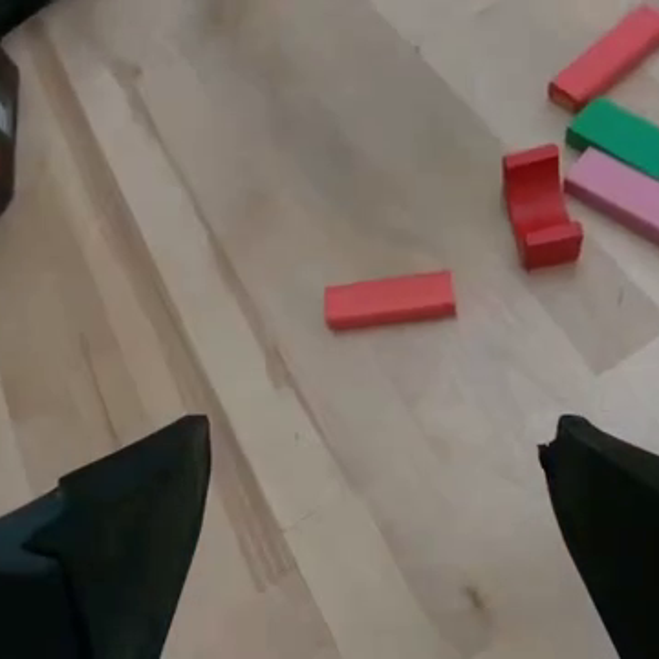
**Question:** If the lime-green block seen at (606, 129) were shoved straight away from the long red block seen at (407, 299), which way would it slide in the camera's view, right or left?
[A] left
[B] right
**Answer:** [B]

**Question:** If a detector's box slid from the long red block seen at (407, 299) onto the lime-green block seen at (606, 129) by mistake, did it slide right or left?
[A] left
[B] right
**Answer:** [B]

